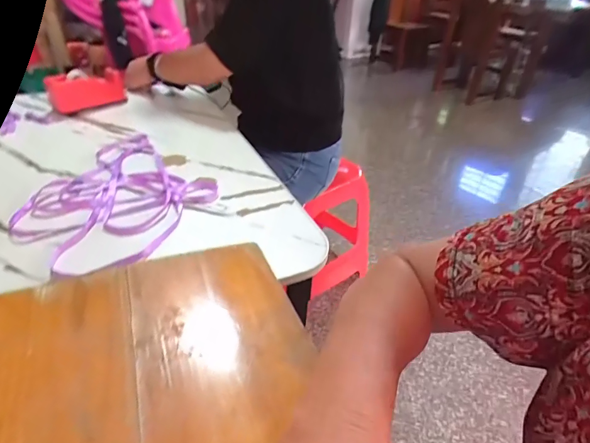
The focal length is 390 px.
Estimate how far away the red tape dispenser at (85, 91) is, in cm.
87.7
